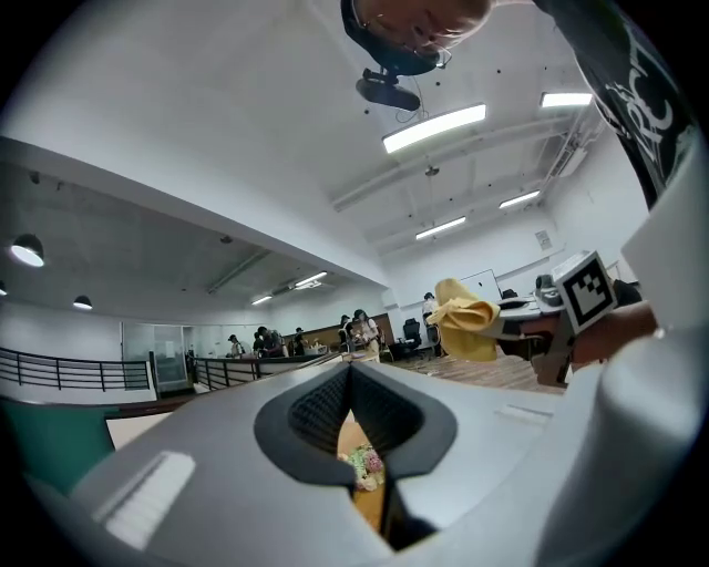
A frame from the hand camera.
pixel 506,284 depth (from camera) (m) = 3.85
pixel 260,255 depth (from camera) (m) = 3.41
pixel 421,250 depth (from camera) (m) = 4.80
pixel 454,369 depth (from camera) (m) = 2.82
